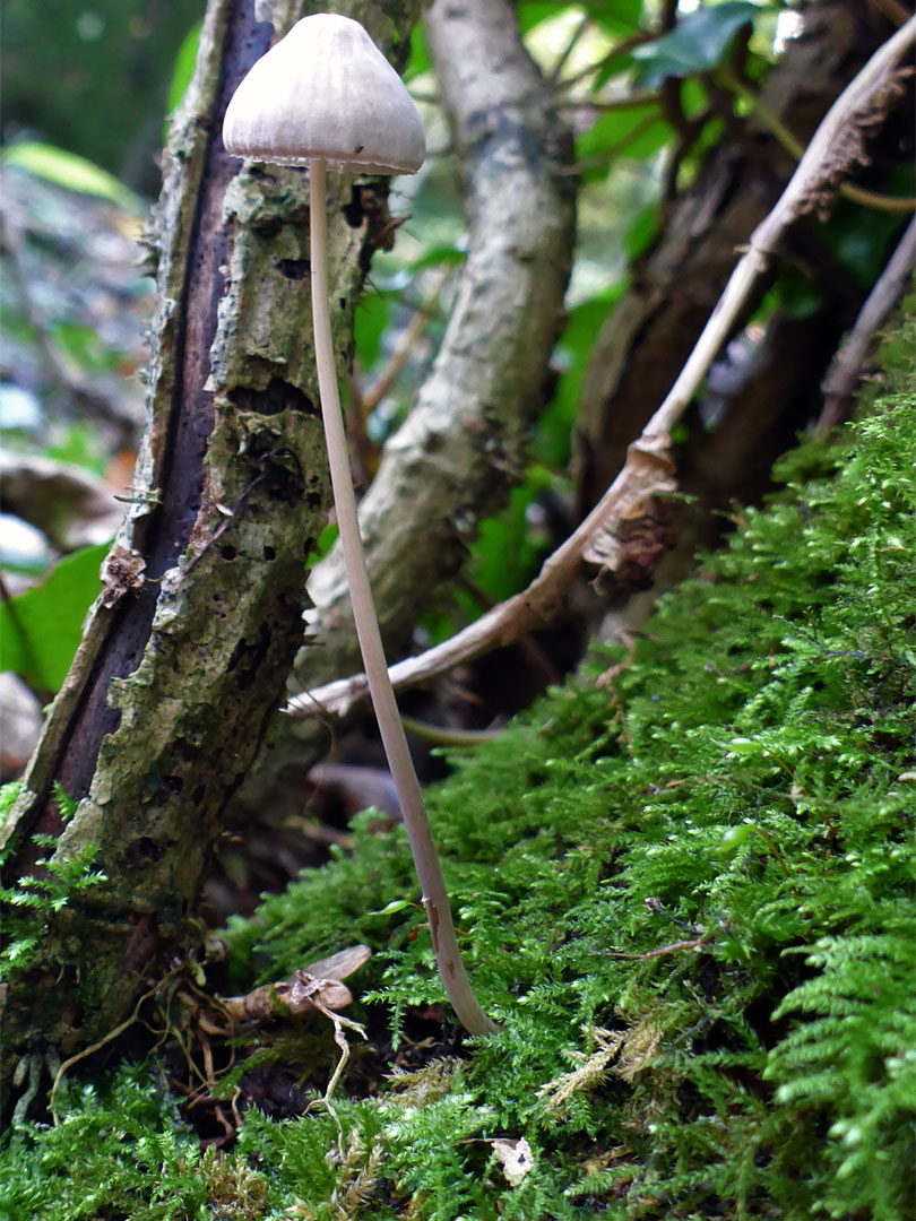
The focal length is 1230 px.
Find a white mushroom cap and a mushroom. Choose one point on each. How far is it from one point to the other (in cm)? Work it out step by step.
White mushroom cap: pixel (325, 103), depth: about 12.1 cm
Mushroom: pixel (383, 138), depth: about 12.3 cm
Difference in the image plane: about 0.6 cm
Depth difference = 12.3 - 12.1 = 0.2 cm
Distance = sqrt(difference in the image plane^2 + depth difference^2) = sqrt(0.6^2 + 0.2^2) = 0.6 cm
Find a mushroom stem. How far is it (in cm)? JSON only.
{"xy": [377, 652], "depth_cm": 12.8}
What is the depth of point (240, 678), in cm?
15.1
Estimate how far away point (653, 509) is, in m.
0.170
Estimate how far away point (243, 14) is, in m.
0.160
